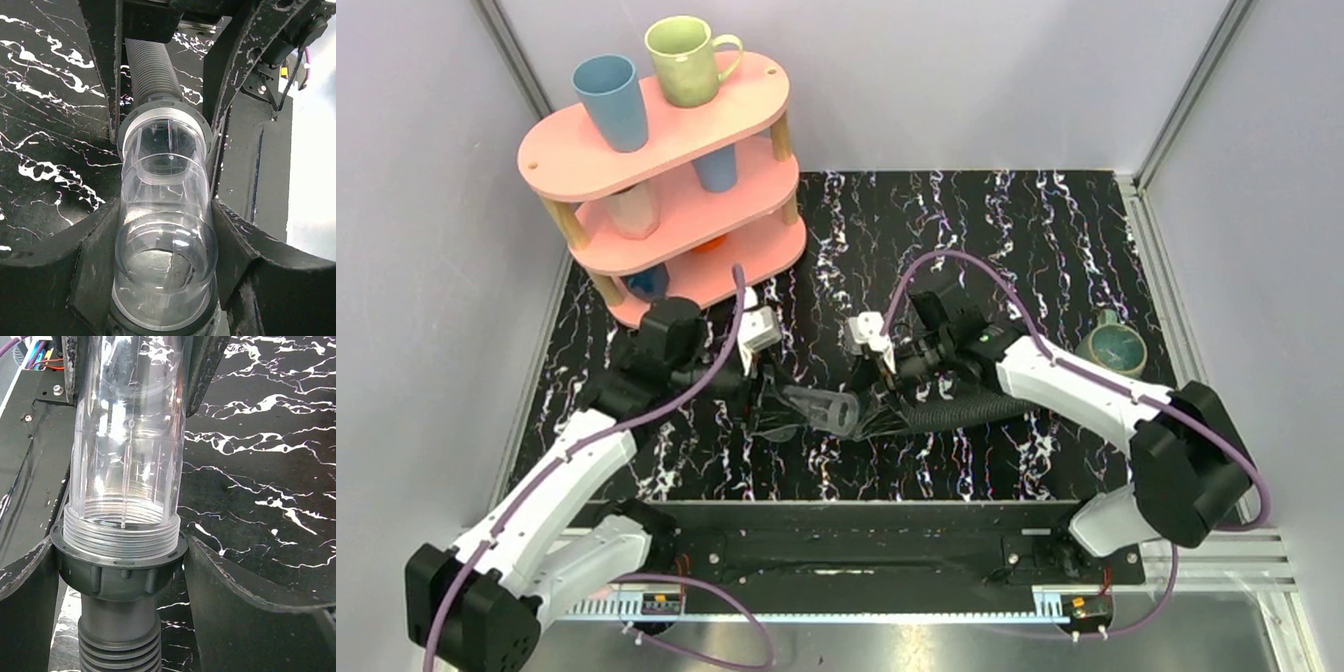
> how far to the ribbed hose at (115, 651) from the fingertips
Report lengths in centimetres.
5.3 centimetres
